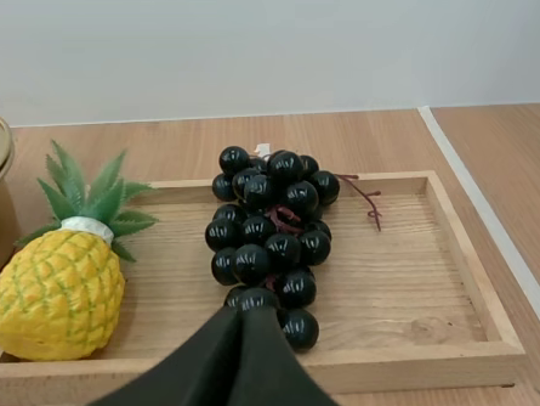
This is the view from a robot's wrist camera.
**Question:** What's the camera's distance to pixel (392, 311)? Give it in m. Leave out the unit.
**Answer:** 0.26

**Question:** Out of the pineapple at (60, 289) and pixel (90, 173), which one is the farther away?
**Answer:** pixel (90, 173)

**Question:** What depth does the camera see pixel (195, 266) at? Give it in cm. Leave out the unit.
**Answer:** 30

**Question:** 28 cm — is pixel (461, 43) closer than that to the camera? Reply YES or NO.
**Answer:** NO

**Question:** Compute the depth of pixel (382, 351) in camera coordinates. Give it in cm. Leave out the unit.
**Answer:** 22

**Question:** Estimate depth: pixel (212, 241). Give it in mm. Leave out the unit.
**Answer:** 273

